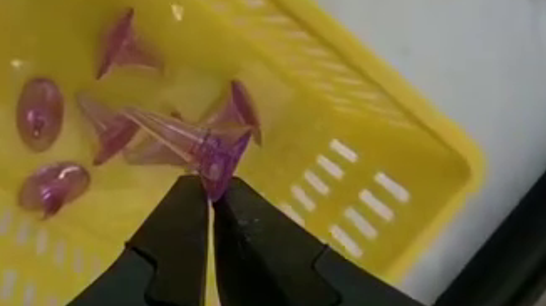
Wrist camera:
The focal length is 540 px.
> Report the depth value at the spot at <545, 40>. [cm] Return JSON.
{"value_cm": 22.3}
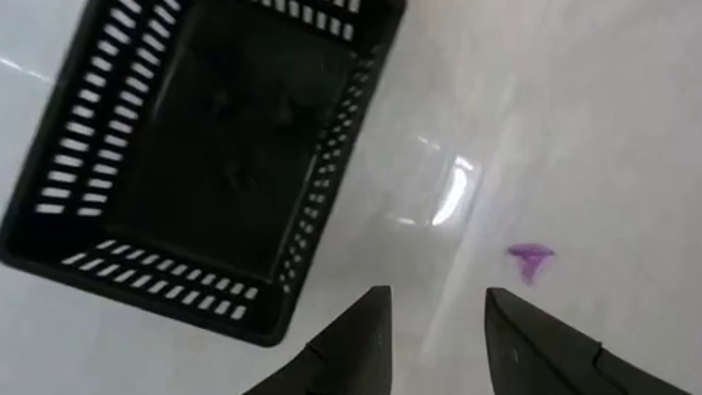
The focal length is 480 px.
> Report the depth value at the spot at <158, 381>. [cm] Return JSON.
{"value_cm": 24.3}
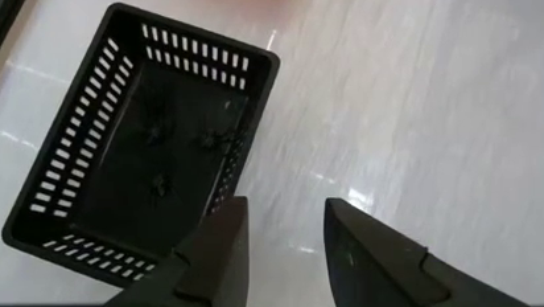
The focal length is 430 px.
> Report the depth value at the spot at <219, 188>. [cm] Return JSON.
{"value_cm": 28.4}
